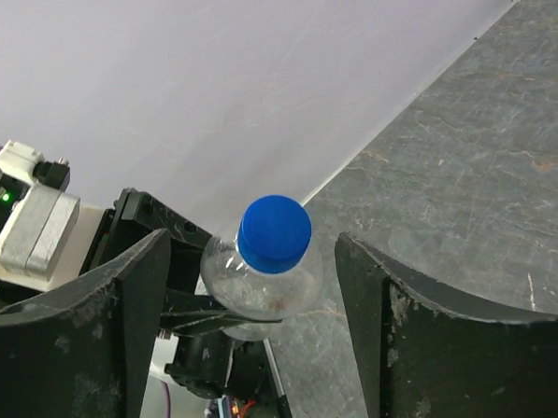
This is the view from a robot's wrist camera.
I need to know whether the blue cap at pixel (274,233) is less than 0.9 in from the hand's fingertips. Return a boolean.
true
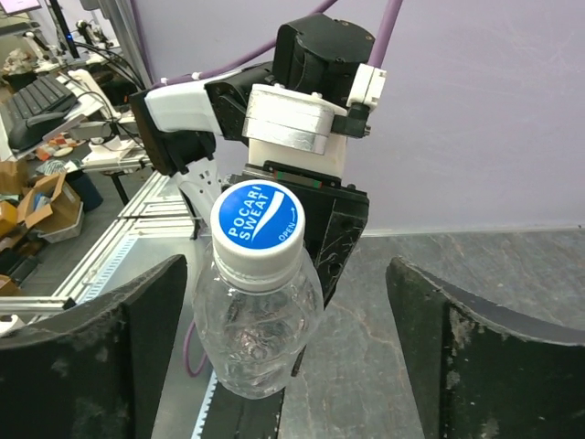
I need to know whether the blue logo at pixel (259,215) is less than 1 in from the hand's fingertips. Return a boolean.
false
